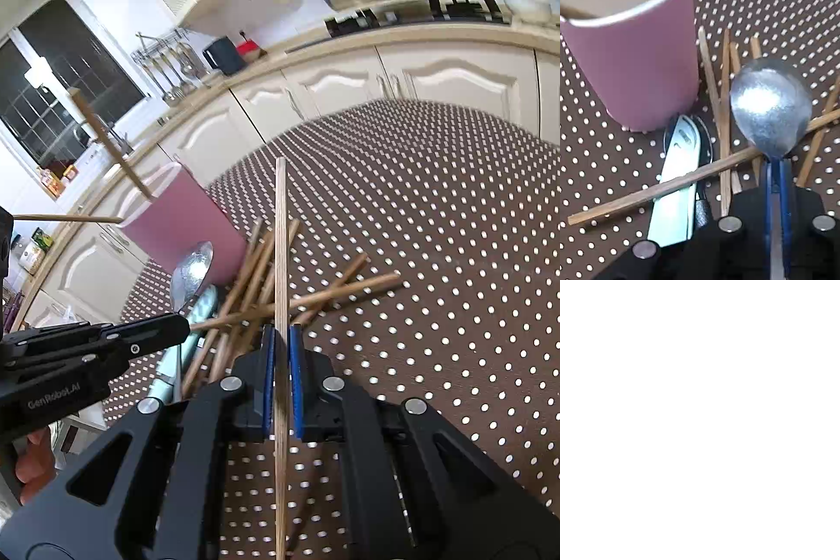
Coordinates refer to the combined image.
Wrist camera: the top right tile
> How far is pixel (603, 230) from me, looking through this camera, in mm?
Estimated at 147 mm.
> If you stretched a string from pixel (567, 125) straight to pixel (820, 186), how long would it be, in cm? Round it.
Close to 17 cm.
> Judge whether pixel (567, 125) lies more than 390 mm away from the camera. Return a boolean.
false
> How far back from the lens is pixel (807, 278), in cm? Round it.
7 cm or so.
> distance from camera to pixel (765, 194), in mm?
It's 95 mm away.
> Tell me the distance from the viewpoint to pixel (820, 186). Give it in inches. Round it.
6 in or so.
